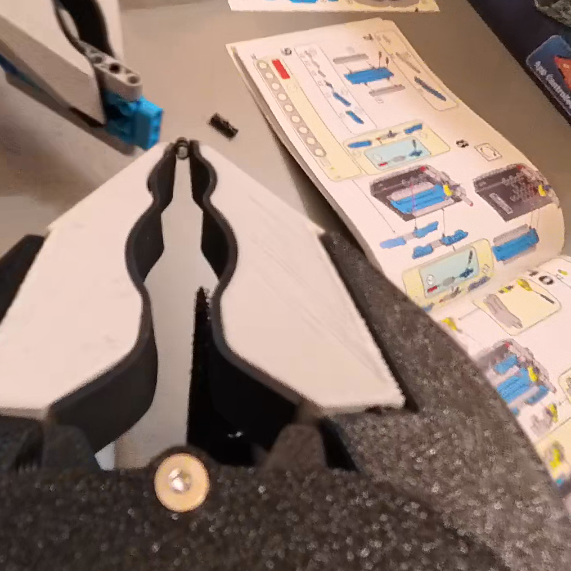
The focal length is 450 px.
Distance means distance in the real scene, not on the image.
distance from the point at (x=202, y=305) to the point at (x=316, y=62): 6.6 in
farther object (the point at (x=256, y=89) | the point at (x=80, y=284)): The point at (x=256, y=89)
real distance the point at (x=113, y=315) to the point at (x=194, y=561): 1.5 in
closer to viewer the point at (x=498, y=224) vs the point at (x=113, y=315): The point at (x=113, y=315)
